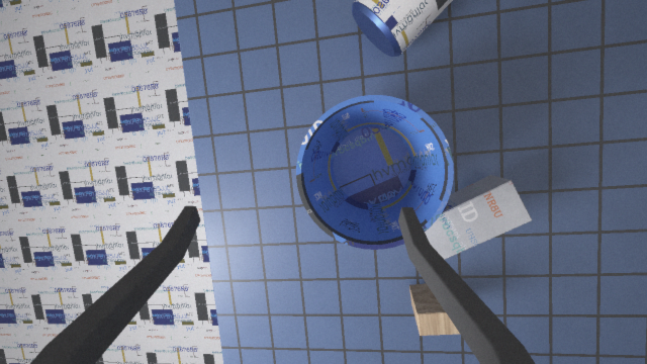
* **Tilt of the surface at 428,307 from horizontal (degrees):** 89
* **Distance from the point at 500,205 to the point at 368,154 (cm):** 13.8
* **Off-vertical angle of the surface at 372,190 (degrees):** 90
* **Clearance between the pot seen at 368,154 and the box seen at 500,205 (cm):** 1.4
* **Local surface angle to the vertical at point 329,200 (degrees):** 9
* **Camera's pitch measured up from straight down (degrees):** 11
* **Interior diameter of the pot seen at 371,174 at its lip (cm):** 11.6
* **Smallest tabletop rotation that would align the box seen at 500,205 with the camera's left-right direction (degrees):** 29
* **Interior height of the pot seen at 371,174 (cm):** 9.6
